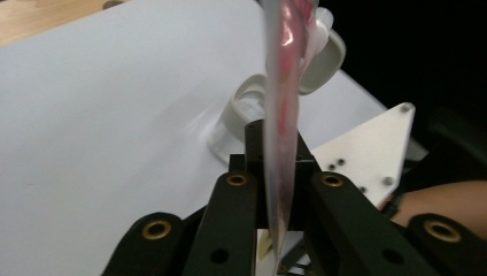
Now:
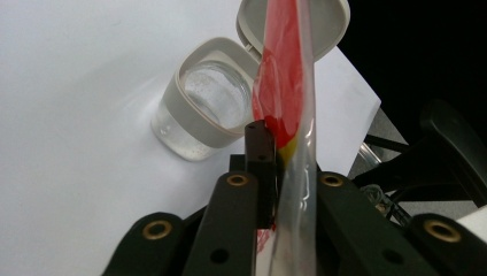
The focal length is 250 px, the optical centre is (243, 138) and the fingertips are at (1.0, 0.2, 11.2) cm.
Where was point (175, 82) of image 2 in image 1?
[232, 104]
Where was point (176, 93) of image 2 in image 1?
[233, 111]
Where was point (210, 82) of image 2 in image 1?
[249, 108]
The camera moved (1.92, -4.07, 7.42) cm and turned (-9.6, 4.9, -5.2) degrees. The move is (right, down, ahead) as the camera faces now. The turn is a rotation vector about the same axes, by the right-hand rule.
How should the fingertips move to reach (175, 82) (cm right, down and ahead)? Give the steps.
Match in image 1: (232, 104)
Lens distortion: small
With the camera's turn undone = (232, 104) rotated by (9.6, -4.9, 5.2) degrees = (215, 58)
Parallax in x = 215 - 175 = 40 px
Pixels from centre = 215 - 243 = -28 px
Depth = (focal length * move right - pixels from centre * move ahead) / parallax = (250 * 1.92 - (-28) * 7.42) / 40 = (480 - (-207.76)) / 40 = 687.76 / 40 = 17.2 cm
Right of the camera = (x - centre x) * depth / focal length = (175 - 243) * 17.2 / 250 = -4.7 cm
Down from the camera = (y - centre y) * depth / focal length = (82 - 138) * 17.2 / 250 = -3.9 cm
Offset = (right, down, depth) - fingertips = (-4.7, -3.9, 17.2) - (1.0, 0.2, 11.2) = (-5.7, -4.1, 6.0) cm
If I closed now, would that point be between the fingertips? no
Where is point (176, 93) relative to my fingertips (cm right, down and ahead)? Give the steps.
Match in image 1: (233, 111)
Lens distortion: small
With the camera's turn undone = (233, 111) rotated by (9.6, -4.9, 5.2) degrees = (215, 65)
Parallax in x = 215 - 176 = 39 px
Pixels from centre = 215 - 243 = -28 px
Depth = (focal length * move right - pixels from centre * move ahead) / parallax = (250 * 1.92 - (-28) * 7.42) / 39 = (480 - (-207.76)) / 39 = 687.76 / 39 = 17.6 cm
Right of the camera = (x - centre x) * depth / focal length = (176 - 243) * 17.6 / 250 = -4.7 cm
Down from the camera = (y - centre y) * depth / focal length = (93 - 138) * 17.6 / 250 = -3.2 cm
Offset = (right, down, depth) - fingertips = (-4.7, -3.2, 17.6) - (1.0, 0.2, 11.2) = (-5.7, -3.4, 6.4) cm
If I closed now, would that point be between the fingertips? no
